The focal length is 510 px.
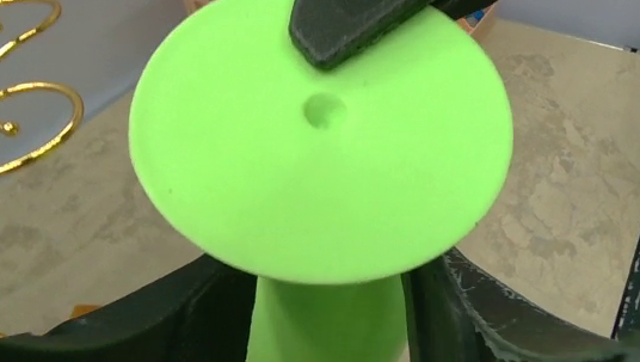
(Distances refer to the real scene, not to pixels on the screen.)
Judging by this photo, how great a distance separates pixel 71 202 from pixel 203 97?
2.012 ft

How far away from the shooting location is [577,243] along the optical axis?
1.690 ft

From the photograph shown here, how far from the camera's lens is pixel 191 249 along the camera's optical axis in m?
0.577

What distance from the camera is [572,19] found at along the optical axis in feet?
2.594

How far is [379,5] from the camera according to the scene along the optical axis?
10.7 cm

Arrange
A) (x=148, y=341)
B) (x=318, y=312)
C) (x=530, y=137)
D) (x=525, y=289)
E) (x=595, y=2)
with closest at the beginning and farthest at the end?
(x=148, y=341) → (x=318, y=312) → (x=525, y=289) → (x=530, y=137) → (x=595, y=2)

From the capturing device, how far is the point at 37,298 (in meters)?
0.561

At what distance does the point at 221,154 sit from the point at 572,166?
0.584 metres

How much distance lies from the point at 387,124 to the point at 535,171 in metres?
0.543

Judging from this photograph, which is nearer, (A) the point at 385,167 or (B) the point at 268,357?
(A) the point at 385,167

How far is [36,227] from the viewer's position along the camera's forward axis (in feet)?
2.057

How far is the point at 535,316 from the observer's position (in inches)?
3.25

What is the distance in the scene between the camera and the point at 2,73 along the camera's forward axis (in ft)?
2.205

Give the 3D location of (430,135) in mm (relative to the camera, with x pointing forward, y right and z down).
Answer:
(97, 21, -9)

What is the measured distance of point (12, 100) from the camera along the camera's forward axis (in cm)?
69.5

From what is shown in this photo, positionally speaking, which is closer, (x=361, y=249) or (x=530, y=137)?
(x=361, y=249)

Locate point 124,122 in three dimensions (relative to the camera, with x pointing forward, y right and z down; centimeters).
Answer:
(74.3, -27.2, -8.3)

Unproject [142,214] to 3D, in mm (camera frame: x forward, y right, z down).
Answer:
(620, -204, 38)

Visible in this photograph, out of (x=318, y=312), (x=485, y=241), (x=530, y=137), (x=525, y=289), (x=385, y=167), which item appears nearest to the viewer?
(x=385, y=167)

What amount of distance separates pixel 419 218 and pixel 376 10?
0.151 feet

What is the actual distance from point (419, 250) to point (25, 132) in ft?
2.509

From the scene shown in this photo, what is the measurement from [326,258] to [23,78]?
0.734 meters
